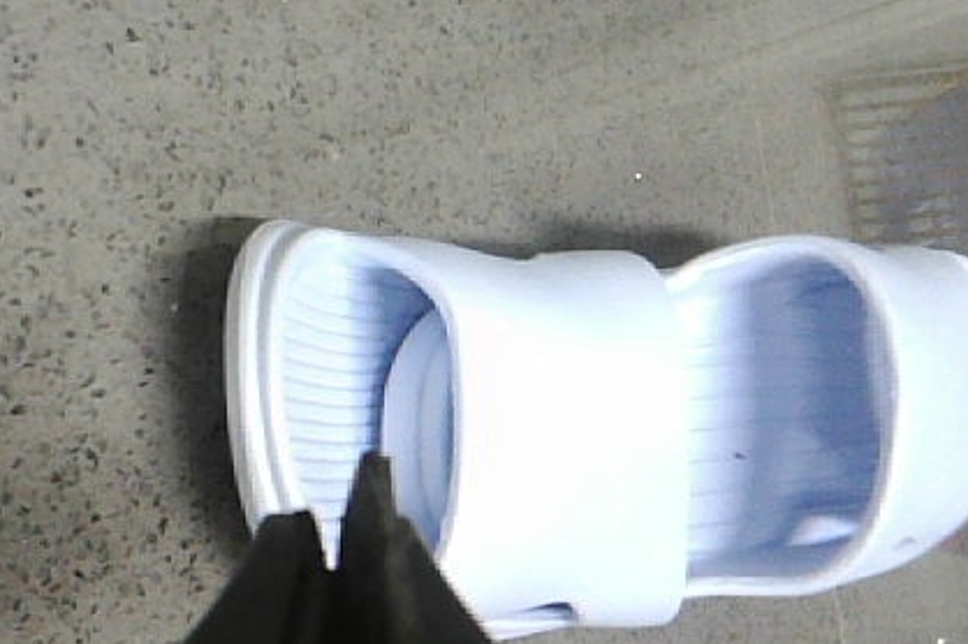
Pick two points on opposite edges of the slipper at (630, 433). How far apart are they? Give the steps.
Real size ≈ 9.4 cm
Edges: (625, 625), (635, 257)
Size in the image = √((635 − 625)² + (625 − 257)²) = 368 px
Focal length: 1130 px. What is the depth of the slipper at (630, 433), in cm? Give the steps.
Distance from the camera = focal length × real size / size in the image = 1130 × 9.4 / 368 = 28.9 cm
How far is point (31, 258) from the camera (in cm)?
22.4
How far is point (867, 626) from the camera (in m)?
0.51
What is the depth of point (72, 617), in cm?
21.8
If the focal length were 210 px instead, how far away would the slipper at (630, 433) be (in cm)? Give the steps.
Distance from the camera = focal length × real size / size in the image = 210 × 9.4 / 368 = 5.4 cm
